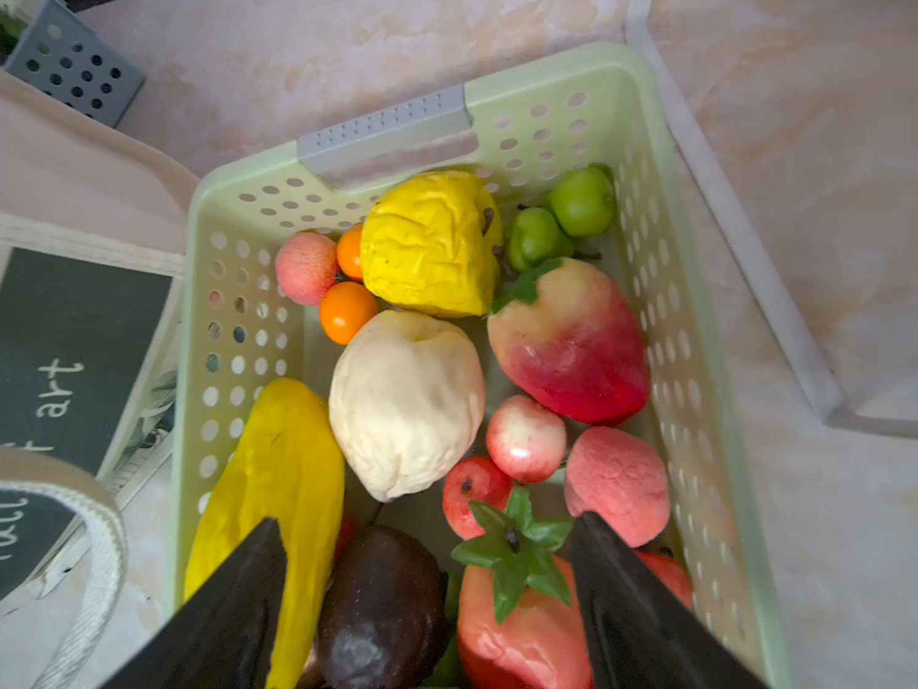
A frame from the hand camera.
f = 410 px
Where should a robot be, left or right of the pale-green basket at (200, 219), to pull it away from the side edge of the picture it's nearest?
right
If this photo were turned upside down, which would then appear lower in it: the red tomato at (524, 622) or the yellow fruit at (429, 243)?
the yellow fruit
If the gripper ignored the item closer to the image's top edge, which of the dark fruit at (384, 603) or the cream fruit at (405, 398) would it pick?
the dark fruit
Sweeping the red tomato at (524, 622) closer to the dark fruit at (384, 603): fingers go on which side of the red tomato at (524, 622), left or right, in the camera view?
right
